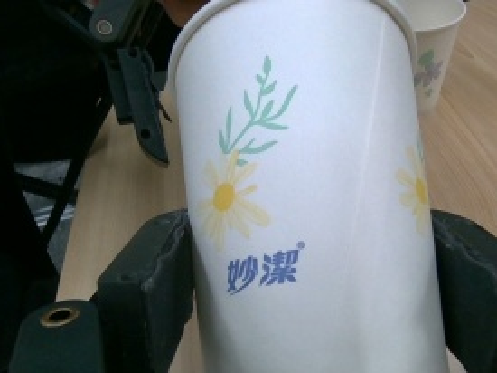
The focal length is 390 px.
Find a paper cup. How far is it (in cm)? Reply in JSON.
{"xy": [320, 319], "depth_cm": 6.9}
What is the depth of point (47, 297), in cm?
32.4
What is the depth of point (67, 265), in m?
0.297
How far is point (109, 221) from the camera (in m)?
0.321
